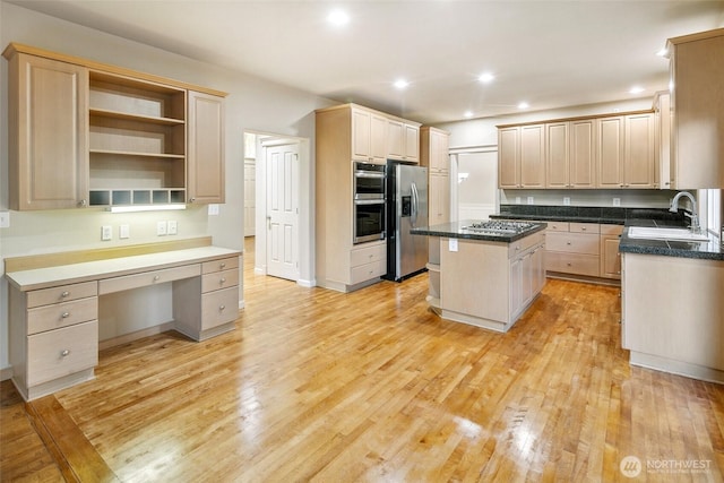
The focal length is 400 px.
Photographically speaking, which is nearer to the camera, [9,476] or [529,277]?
[9,476]

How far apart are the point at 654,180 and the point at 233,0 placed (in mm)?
5476

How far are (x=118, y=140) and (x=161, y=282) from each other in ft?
4.12

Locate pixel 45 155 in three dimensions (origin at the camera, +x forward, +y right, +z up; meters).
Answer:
(2.69, -2.15, 0.58)

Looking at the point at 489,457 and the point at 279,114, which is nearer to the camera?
the point at 489,457

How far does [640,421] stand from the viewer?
7.27 ft

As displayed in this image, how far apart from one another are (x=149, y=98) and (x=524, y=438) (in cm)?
382

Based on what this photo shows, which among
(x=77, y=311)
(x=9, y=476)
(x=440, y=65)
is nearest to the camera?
(x=9, y=476)

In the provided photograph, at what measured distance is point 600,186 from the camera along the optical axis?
5.62m

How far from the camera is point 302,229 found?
213 inches

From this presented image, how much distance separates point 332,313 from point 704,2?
392 cm

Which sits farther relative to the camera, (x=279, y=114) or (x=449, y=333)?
(x=279, y=114)

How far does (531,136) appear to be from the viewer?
20.0 feet

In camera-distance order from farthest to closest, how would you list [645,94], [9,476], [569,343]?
[645,94] > [569,343] > [9,476]

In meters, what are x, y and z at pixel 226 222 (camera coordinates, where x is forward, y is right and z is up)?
(4.20, -1.43, 0.20)

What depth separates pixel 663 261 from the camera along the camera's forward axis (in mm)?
2744

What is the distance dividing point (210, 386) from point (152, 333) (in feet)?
4.32

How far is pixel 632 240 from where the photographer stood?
10.4 feet

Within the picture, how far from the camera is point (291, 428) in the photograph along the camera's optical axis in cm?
217

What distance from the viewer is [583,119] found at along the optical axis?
18.6 ft

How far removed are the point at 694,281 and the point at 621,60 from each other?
2.48m

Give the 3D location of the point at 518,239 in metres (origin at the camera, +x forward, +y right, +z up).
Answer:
(3.66, 1.45, 0.02)

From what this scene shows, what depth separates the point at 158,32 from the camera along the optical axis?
10.6 ft
